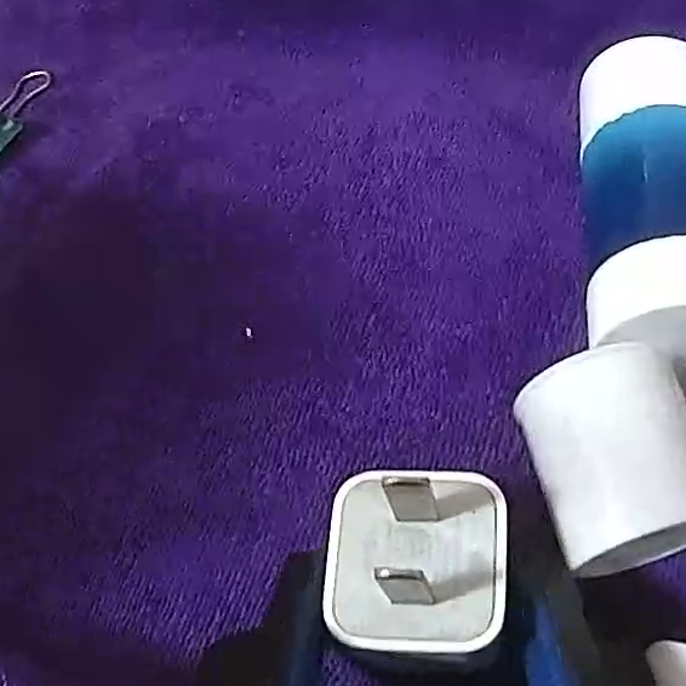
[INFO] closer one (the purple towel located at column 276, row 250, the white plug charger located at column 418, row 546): the white plug charger
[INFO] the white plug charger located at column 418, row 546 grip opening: 0.03 m
